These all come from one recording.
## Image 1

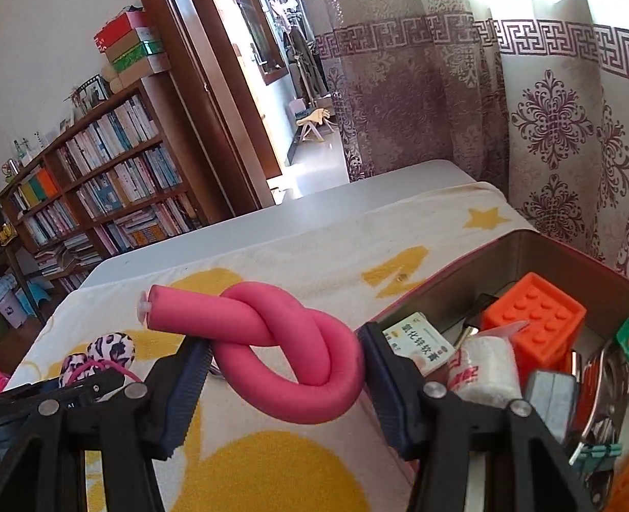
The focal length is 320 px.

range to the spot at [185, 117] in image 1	48.9 inches
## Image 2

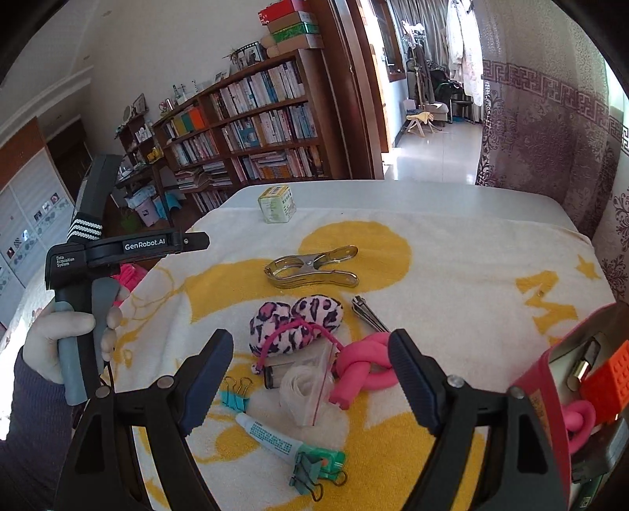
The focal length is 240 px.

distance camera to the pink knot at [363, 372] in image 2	6.1 inches
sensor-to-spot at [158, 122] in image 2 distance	59.3 inches
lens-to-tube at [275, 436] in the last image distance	6.0 inches
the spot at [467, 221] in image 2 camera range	11.8 inches
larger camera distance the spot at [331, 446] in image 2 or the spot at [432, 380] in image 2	the spot at [331, 446] in image 2
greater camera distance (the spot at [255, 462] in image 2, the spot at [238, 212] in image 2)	the spot at [238, 212] in image 2
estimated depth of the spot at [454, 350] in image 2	7.0 inches
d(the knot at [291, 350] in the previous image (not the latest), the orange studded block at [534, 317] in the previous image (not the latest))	5.8 inches
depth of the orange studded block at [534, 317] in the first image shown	6.0 inches
